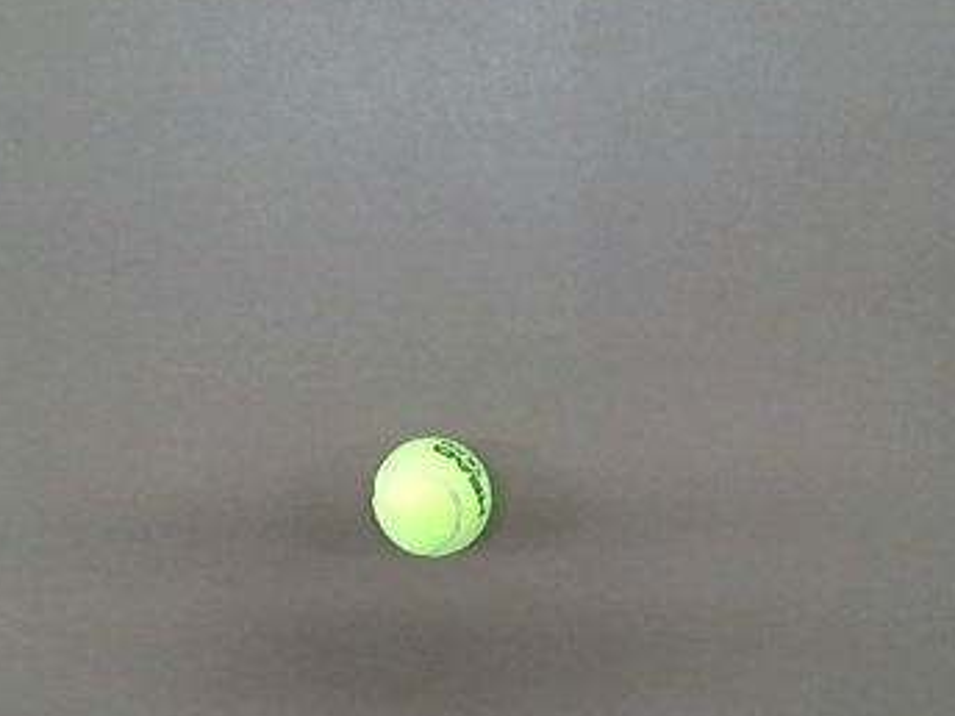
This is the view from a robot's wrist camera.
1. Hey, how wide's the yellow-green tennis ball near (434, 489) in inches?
2.6 inches
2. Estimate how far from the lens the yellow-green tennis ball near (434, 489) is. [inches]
22.9 inches
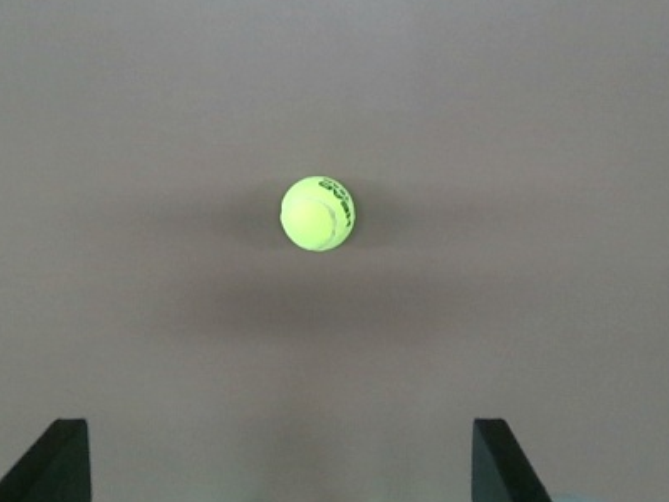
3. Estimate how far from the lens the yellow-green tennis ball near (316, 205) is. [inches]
22.2 inches
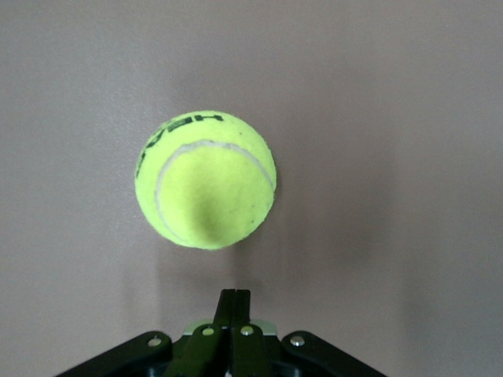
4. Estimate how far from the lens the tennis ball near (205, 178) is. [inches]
4.9 inches
